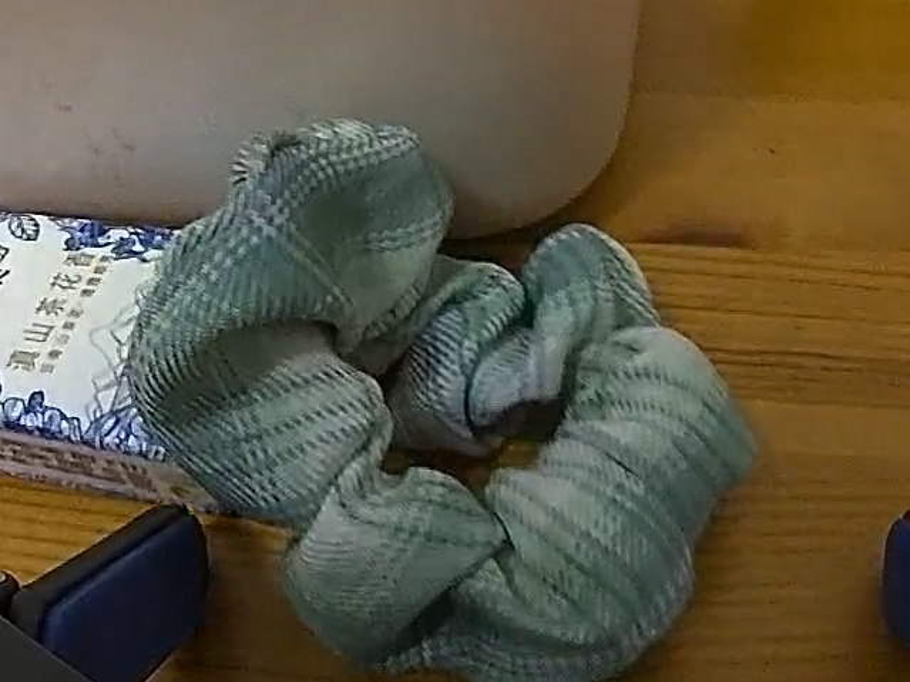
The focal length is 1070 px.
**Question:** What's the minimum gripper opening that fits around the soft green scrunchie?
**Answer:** 0.08 m

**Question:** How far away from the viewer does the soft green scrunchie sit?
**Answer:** 0.13 m

